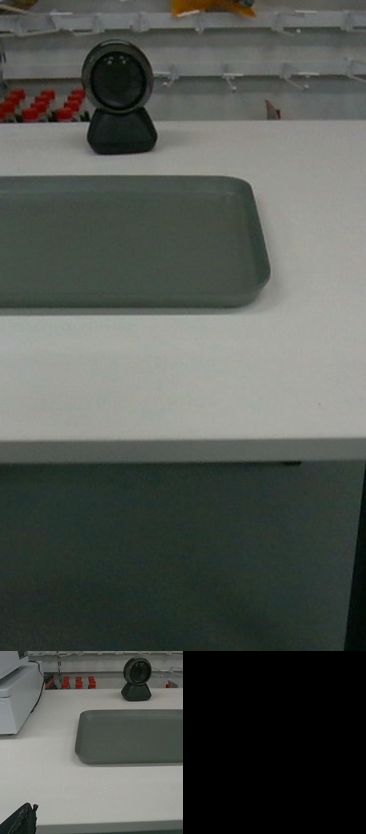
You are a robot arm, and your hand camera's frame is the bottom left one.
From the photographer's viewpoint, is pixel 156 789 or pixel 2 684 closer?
pixel 156 789

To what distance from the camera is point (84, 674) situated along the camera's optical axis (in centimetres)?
136.5

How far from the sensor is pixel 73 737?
51.5cm

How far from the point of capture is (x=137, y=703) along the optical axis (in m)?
0.744

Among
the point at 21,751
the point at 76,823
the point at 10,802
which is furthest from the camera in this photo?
the point at 21,751

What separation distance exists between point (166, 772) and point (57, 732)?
28.4cm

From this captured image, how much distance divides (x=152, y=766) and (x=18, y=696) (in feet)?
1.135

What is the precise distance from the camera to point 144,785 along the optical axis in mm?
349

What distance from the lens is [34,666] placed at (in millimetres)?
735

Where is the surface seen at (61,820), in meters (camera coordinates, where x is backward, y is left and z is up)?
(-0.285, 0.039, -0.102)

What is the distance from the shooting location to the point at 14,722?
1.645 feet

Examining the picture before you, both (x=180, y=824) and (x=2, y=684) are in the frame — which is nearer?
(x=180, y=824)

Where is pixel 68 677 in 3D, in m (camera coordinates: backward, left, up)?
(-1.363, 0.133, 0.390)

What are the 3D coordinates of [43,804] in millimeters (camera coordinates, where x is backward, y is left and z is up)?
(-315, 68, -88)

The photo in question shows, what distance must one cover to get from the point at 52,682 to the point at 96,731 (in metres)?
0.894

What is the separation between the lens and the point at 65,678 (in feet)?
4.167

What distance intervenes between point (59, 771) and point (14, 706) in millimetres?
204

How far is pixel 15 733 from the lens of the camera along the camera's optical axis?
543mm

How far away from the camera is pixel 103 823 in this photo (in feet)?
0.920

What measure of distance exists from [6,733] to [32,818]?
0.455m

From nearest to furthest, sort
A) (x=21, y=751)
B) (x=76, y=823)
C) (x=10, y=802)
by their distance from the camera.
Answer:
(x=76, y=823) → (x=10, y=802) → (x=21, y=751)

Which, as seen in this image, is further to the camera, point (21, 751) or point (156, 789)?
point (21, 751)

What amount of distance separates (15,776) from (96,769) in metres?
0.138
